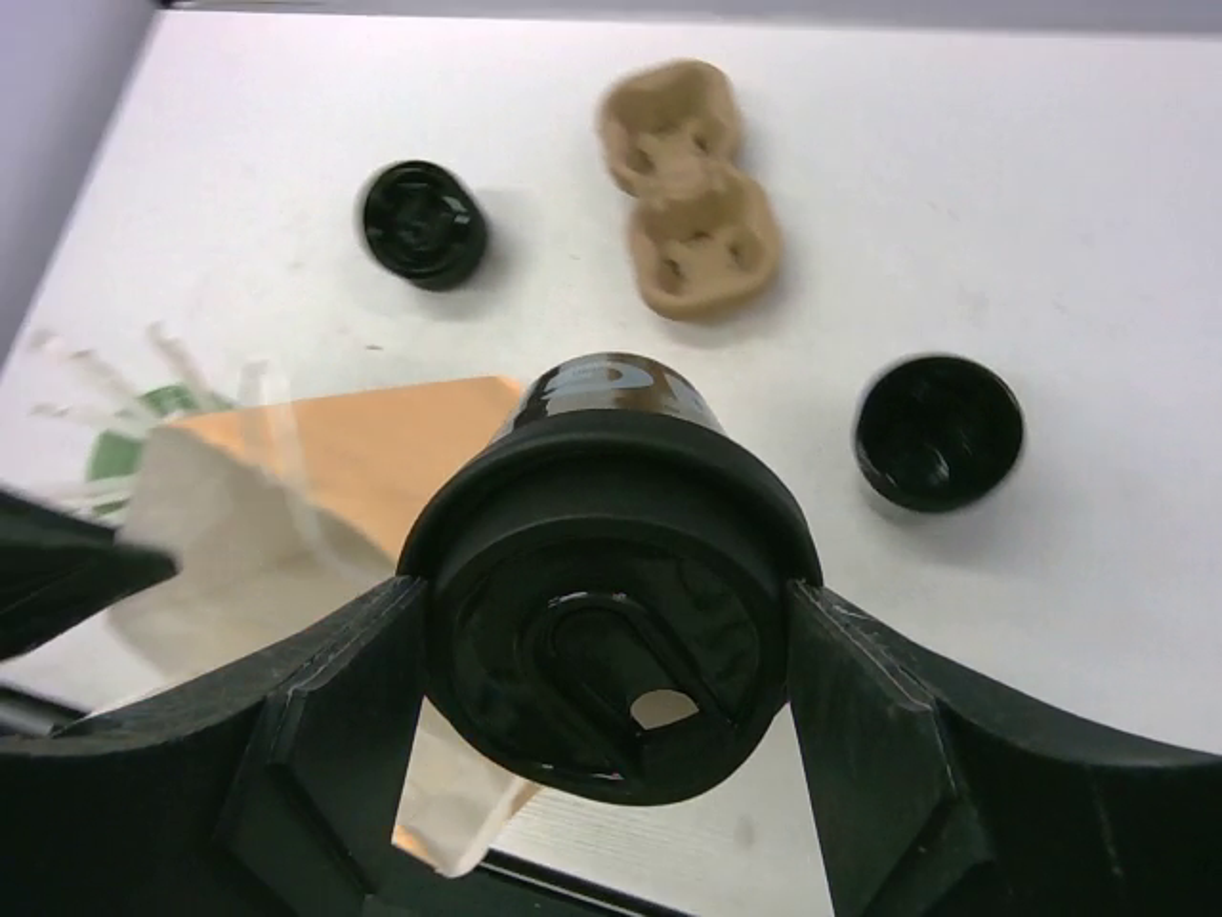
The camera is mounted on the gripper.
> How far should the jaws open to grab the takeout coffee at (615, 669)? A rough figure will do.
about 3 inches
